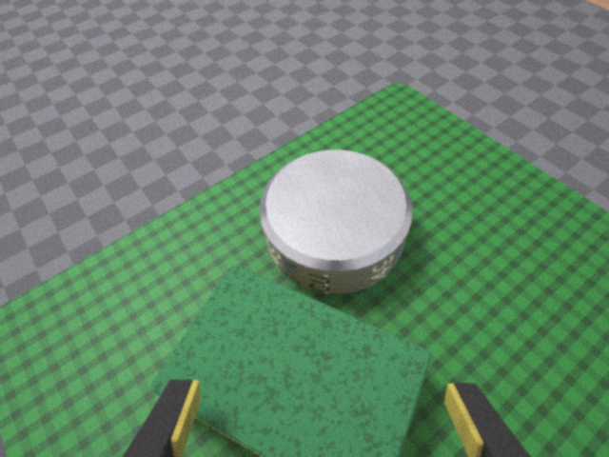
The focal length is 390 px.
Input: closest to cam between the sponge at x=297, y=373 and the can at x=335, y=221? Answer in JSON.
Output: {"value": "sponge"}
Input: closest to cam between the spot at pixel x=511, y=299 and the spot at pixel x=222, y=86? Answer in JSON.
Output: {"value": "spot at pixel x=511, y=299"}
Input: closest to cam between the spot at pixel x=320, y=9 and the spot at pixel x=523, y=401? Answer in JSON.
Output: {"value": "spot at pixel x=523, y=401"}
